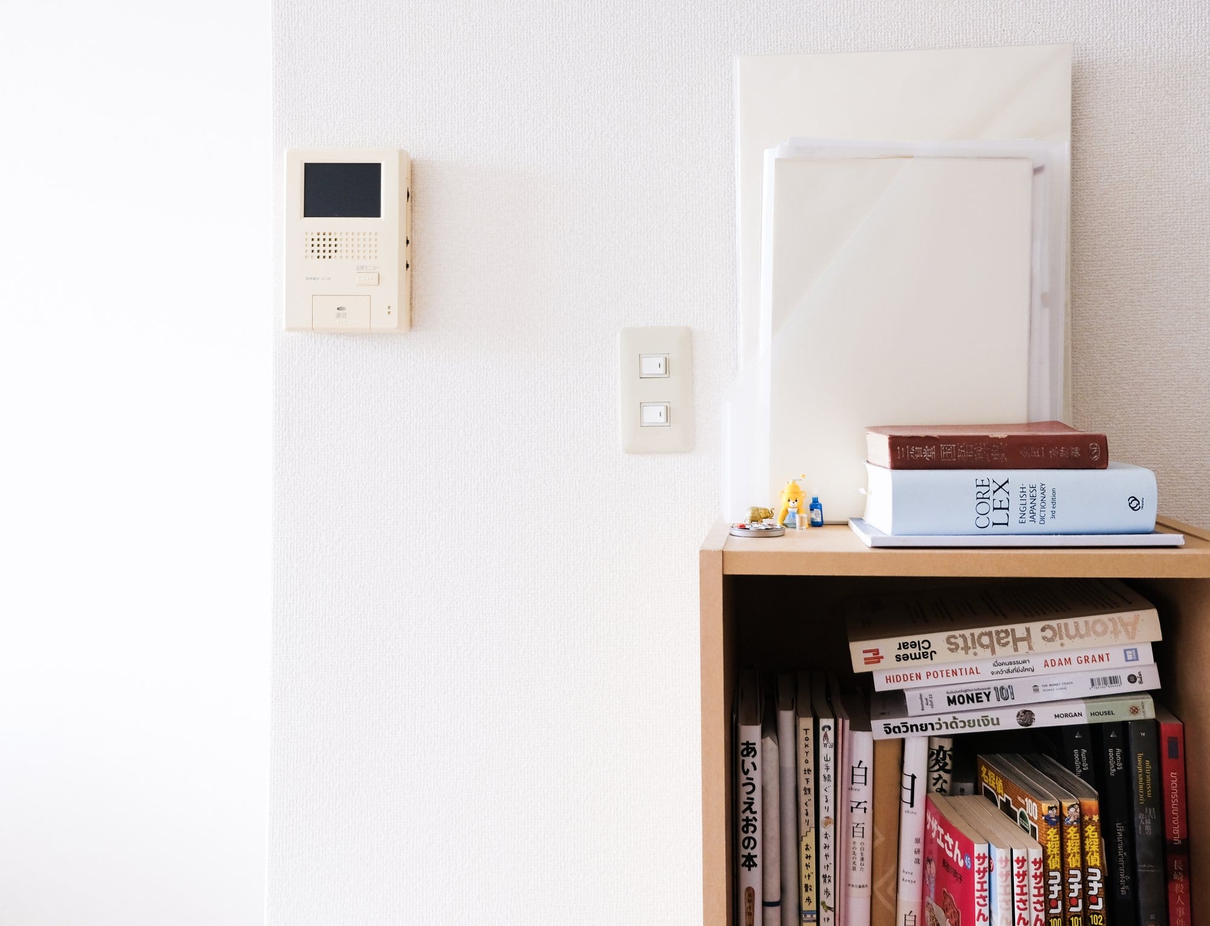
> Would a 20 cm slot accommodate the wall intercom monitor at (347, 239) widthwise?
yes
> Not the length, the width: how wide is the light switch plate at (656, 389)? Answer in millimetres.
69 mm
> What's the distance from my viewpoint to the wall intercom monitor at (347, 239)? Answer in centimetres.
103.6 cm
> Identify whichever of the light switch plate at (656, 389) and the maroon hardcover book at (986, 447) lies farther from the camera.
the light switch plate
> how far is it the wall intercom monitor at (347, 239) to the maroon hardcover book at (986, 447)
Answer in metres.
0.599 m
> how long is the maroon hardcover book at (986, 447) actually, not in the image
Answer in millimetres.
177 mm
